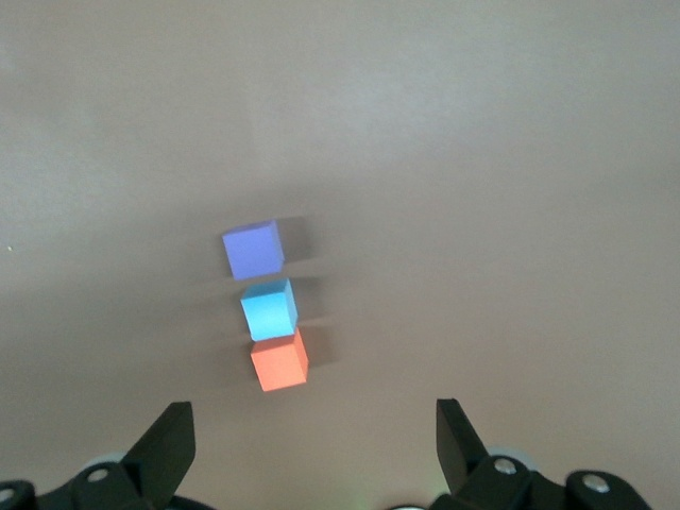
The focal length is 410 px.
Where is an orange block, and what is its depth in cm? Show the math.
Pixel: (279, 358)
Edges: (273, 339), (289, 385)
Span in the image = √((289 - 273)² + (385 - 339)²) = 49 px
Real span ≈ 6.8 cm
Distance from the camera = focal length · real span / span in the image = 410 · 6.8 / 49 = 56.9 cm
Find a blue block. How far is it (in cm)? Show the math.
Pixel: (268, 303)
Edges: (264, 282), (275, 337)
Span in the image = √((275 - 264)² + (337 - 282)²) = 56 px
Real span ≈ 7.8 cm
Distance from the camera = focal length · real span / span in the image = 410 · 7.8 / 56 = 57.1 cm
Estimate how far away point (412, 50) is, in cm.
52.0
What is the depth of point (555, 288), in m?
0.61
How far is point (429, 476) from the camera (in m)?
0.70
